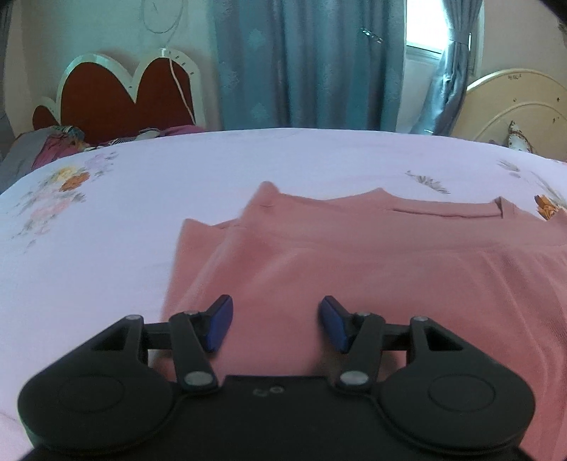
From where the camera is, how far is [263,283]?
0.559 feet

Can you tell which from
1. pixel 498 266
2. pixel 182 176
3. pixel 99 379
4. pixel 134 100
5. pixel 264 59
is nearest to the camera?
pixel 99 379

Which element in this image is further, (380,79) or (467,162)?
(380,79)

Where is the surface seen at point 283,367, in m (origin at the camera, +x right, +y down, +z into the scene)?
(0.003, 0.065, 0.125)

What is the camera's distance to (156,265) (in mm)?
194

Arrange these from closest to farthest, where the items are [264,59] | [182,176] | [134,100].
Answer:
[182,176], [264,59], [134,100]

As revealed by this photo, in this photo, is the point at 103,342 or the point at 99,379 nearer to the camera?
the point at 99,379

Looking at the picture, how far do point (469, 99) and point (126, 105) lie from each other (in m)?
1.82

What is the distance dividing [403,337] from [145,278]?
0.586ft

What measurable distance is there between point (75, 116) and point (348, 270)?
5.872 ft

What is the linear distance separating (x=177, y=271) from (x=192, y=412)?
0.14 meters

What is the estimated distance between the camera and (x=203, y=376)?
6.1 centimetres

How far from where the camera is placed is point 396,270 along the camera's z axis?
17.5cm

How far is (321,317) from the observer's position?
14.9 cm

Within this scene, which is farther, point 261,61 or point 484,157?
point 261,61

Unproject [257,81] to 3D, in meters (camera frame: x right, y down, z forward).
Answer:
(-0.089, -0.709, 1.024)

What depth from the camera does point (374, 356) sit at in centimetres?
7.0

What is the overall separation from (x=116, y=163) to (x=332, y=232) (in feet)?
1.21

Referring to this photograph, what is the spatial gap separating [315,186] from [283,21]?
106.8cm

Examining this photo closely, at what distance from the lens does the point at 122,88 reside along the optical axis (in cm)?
106.9

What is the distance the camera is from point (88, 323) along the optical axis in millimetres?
149

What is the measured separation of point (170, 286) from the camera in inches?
6.67

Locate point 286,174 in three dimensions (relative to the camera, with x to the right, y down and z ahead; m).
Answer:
(0.010, -0.075, 0.296)
